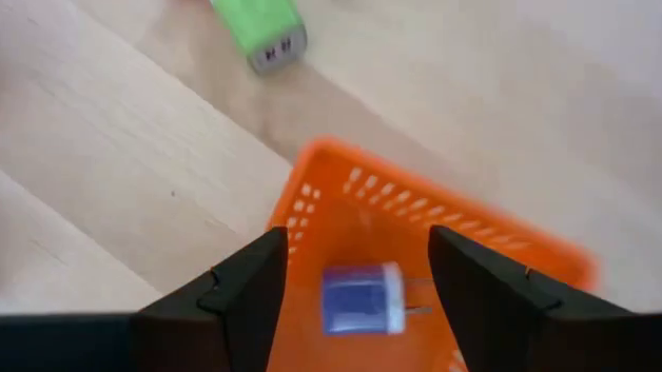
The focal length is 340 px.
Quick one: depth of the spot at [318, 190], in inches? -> The depth is 6.8 in.
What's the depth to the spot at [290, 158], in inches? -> It's roughly 7.0 in from the lens.
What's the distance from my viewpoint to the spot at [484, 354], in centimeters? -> About 7.5 cm from the camera.
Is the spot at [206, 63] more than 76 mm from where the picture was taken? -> yes
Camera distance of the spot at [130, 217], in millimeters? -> The camera is 175 mm from the spot at [130, 217].
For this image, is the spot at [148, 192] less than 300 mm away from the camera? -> yes
